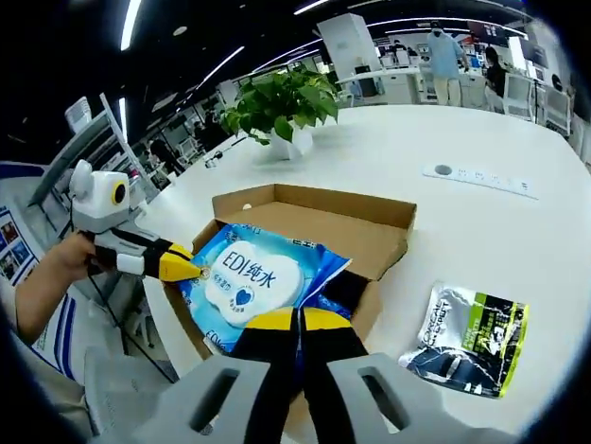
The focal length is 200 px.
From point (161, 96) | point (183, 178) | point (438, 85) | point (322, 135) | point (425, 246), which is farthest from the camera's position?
point (161, 96)

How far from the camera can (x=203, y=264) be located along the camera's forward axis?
0.20 meters

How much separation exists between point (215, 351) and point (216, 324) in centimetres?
7.0

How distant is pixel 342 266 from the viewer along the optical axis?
0.421 feet

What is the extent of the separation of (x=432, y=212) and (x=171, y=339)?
52.3 centimetres

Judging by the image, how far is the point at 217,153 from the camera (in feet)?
3.70

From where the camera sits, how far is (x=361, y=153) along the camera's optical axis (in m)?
0.50

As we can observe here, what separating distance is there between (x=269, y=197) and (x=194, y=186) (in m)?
0.67

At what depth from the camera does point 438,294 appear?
18.4cm

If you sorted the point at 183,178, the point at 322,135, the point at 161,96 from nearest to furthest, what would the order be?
the point at 322,135 → the point at 183,178 → the point at 161,96

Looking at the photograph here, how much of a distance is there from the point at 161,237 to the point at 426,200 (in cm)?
82.4

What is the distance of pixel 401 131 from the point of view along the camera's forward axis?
521 millimetres

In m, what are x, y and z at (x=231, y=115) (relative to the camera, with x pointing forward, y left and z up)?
(0.535, 0.201, 0.329)

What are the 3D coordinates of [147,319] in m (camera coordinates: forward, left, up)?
(1.341, 1.406, -0.932)

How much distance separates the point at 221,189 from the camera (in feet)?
2.27

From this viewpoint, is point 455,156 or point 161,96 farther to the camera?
point 161,96

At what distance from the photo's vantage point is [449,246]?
0.22 metres

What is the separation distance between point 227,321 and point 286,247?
0.08 m

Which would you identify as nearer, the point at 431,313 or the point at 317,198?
the point at 431,313

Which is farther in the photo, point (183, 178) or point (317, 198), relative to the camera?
point (183, 178)

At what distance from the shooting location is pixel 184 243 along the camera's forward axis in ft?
1.68

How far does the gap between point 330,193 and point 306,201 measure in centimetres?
5.8

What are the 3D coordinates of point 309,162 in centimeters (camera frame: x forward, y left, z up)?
(57.0, -4.2, 17.6)
